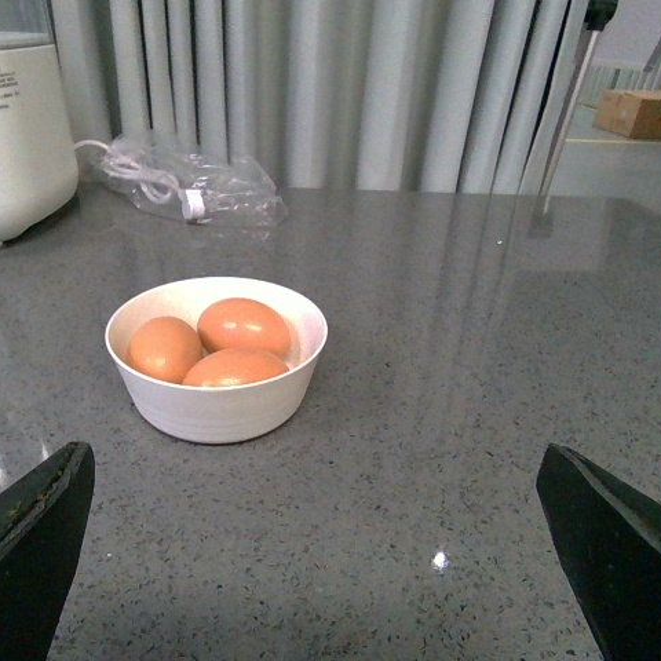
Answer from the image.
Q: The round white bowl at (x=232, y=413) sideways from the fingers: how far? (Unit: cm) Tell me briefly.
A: Roughly 2.3 cm left.
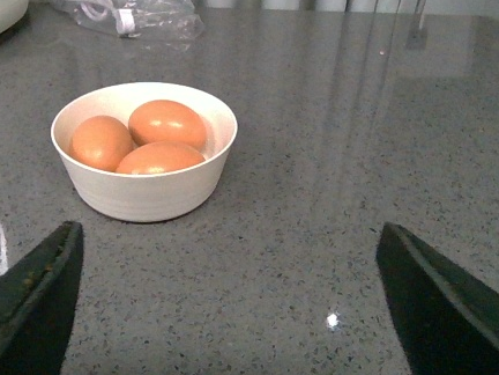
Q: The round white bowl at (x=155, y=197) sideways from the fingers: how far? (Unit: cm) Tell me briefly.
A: Roughly 2.6 cm left.
